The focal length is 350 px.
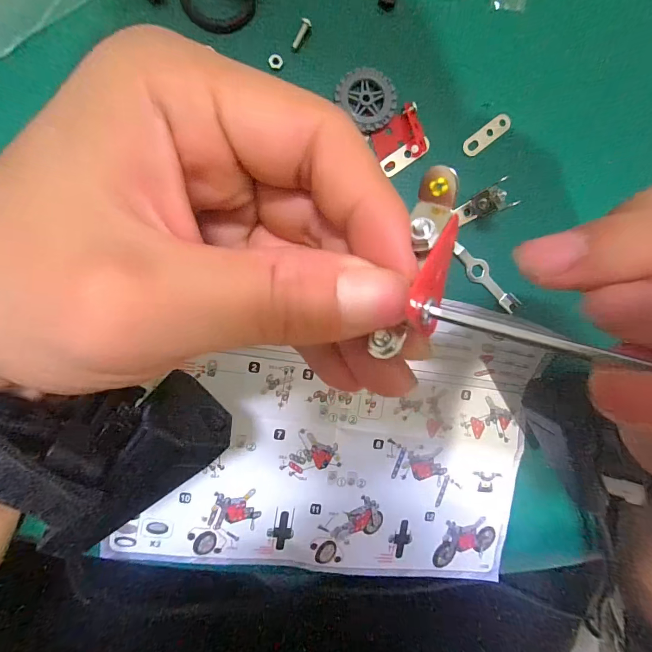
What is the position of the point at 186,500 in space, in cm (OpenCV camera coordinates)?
(-7.5, 9.4, 19.7)

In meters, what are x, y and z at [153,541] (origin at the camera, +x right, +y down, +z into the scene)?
(-0.093, 0.117, 0.199)

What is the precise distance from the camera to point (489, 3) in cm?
18.9

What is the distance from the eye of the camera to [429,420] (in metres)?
0.20

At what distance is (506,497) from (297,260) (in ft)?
0.71

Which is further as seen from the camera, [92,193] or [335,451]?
[335,451]

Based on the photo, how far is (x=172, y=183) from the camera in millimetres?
78

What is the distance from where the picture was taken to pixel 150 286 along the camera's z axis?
6.5 cm

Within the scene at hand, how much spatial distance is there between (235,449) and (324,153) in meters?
0.17

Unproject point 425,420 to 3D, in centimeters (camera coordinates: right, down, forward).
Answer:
(5.9, 5.6, 20.4)

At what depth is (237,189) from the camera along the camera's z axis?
89mm

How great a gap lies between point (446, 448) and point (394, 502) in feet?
0.15

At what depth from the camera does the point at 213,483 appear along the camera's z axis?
197 millimetres

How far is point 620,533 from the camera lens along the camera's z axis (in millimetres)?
208

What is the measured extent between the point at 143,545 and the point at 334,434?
4.65 inches

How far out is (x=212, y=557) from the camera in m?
0.20

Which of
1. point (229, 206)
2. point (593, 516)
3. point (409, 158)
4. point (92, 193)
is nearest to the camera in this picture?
point (92, 193)

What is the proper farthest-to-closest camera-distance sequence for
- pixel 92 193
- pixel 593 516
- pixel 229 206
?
1. pixel 593 516
2. pixel 229 206
3. pixel 92 193

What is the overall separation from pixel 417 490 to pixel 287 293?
0.596 feet

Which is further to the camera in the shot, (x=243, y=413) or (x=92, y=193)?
(x=243, y=413)

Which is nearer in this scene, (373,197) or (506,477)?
(373,197)

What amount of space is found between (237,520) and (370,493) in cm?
7.5

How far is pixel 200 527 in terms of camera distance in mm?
199
